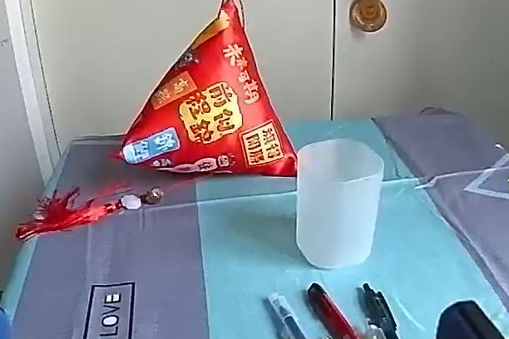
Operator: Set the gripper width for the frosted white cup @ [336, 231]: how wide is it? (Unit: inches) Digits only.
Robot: 2.8
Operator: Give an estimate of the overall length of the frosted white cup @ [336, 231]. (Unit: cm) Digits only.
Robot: 11.6
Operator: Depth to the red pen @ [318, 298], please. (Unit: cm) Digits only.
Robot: 40.3
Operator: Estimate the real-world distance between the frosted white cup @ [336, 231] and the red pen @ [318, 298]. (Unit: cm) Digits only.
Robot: 6.1
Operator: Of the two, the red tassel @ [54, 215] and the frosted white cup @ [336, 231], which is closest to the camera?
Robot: frosted white cup
